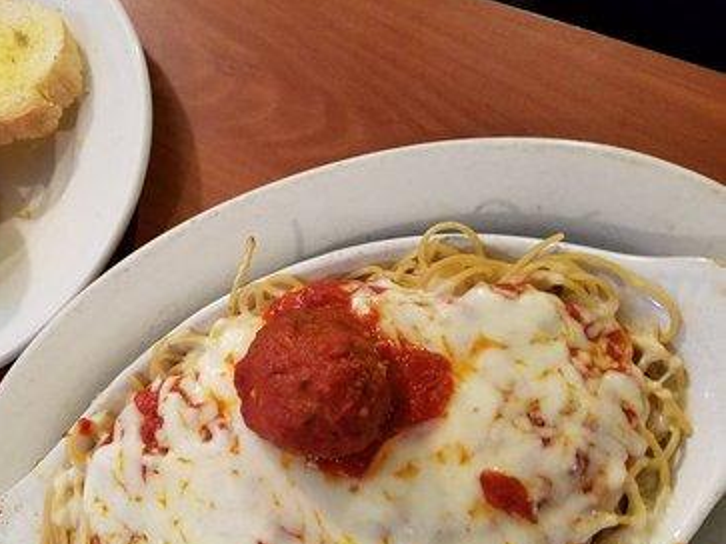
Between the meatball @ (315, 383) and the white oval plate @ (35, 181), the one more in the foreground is the meatball.
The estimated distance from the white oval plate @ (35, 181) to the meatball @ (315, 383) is 0.19 metres.
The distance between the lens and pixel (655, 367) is 0.56 metres.
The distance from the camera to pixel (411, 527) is 0.53 metres.
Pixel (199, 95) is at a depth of 0.65 metres.
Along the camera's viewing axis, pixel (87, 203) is 0.64 metres out.
